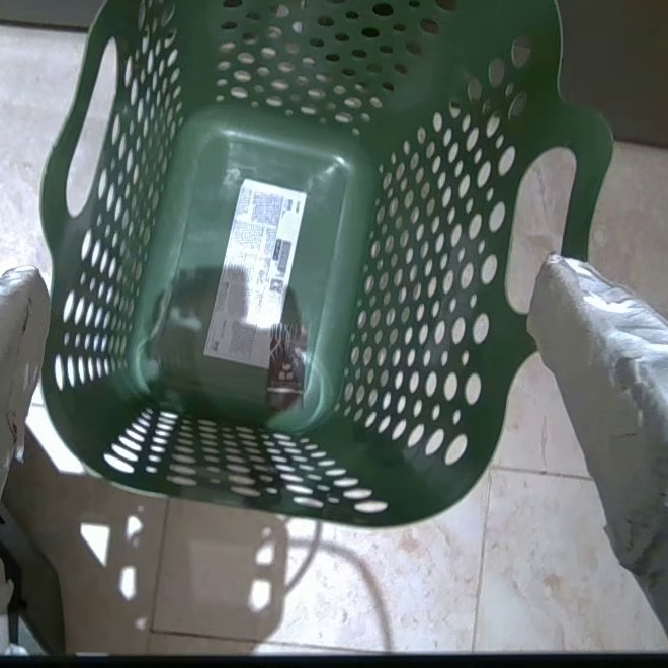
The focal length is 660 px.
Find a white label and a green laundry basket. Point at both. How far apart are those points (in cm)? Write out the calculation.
White label: at (260, 241), depth: about 70.2 cm
Green laundry basket: at (337, 97), depth: about 63.0 cm
Gap across the image: about 15.0 cm
Depth gap = 70.2 - 63.0 = 7.2 cm
Total distance = sqrt(gap across the image^2 + depth gap^2) = sqrt(15.0^2 + 7.2^2) = 16.6 cm
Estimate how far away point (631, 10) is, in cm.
50.3
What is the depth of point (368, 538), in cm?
67.3
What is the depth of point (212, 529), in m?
0.660
